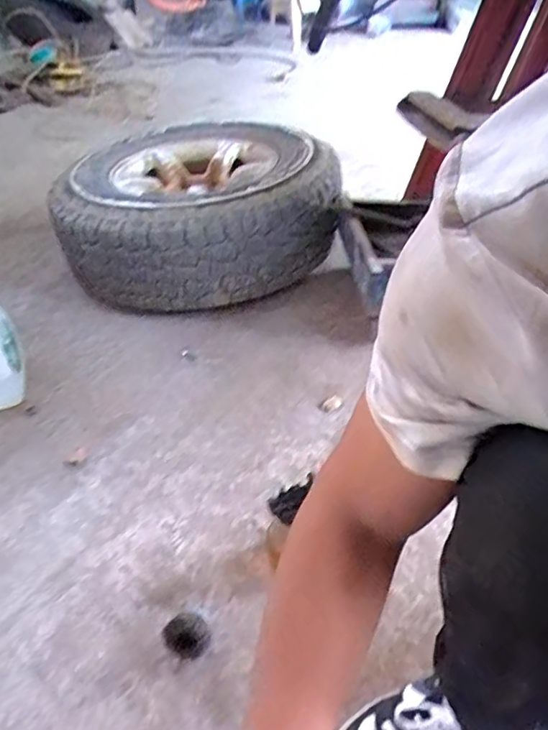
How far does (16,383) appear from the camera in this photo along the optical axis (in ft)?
3.373

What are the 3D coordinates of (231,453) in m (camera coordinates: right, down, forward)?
(-0.069, 0.146, 0.871)

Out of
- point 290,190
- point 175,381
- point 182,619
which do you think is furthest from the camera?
point 290,190

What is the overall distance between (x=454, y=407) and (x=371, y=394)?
0.077 m

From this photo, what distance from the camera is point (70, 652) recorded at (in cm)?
64.2

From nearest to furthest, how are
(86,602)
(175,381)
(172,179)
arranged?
(86,602), (175,381), (172,179)

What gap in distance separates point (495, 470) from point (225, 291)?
95.5 centimetres

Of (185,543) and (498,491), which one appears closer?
(498,491)

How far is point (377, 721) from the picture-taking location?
20.27 inches

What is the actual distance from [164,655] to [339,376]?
552 millimetres

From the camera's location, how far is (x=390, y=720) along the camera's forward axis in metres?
0.504

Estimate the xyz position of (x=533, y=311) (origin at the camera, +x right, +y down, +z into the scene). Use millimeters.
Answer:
(90, -19, 184)

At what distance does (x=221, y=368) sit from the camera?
1.058m

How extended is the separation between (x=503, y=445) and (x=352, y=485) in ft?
0.424

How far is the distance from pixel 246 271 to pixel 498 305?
3.155 feet

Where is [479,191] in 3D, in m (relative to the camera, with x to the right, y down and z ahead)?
(0.081, -0.069, 0.209)

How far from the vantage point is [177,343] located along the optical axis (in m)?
1.119

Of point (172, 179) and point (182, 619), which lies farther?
point (172, 179)

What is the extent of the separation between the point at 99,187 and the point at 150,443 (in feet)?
2.225

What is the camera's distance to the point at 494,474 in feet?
0.817

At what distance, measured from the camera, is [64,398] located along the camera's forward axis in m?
1.051

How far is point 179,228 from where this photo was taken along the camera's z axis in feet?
3.486

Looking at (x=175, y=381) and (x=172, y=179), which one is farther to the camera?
(x=172, y=179)
